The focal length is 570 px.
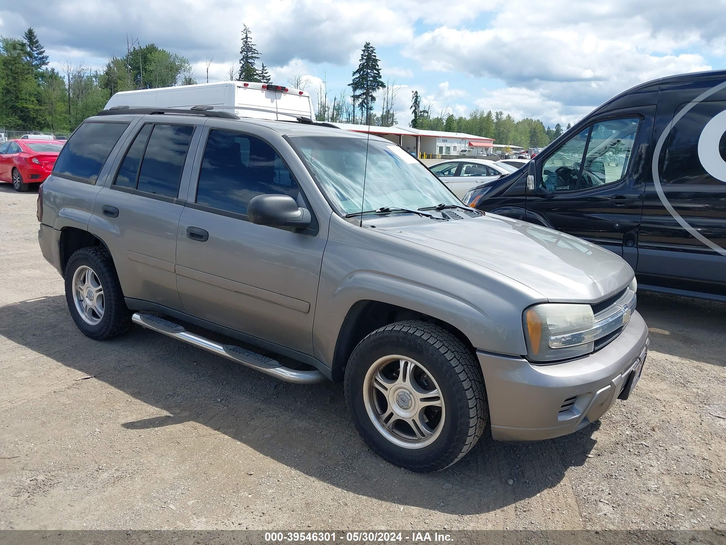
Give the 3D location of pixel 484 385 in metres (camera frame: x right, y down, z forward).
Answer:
(0.62, 0.58, 2.95)

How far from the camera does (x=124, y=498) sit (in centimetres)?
288

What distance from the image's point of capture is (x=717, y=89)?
18.2 ft

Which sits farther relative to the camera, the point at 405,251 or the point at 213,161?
the point at 213,161

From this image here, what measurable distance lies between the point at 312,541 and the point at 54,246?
3.93 meters

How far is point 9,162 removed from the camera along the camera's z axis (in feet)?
58.5

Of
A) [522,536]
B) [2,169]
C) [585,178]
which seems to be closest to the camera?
[522,536]

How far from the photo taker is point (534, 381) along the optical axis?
279 cm

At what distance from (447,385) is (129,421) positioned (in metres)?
2.08

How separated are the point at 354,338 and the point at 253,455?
896mm

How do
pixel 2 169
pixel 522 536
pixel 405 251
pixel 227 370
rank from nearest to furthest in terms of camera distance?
1. pixel 522 536
2. pixel 405 251
3. pixel 227 370
4. pixel 2 169

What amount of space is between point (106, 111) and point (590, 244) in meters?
4.36

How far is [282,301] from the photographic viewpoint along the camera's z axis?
3.62 meters

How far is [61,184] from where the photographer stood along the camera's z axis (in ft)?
16.9

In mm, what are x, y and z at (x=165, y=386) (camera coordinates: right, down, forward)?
(-1445, 830, 4188)

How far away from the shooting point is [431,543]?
2.64 m

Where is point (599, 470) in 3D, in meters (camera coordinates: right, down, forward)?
(1.34, 1.12, 3.26)

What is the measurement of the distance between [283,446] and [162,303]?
67.4 inches

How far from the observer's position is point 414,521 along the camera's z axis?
2773mm

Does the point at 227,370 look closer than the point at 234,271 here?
No

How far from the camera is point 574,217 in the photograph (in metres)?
6.48

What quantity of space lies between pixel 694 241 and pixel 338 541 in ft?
15.8

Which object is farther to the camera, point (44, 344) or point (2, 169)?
point (2, 169)
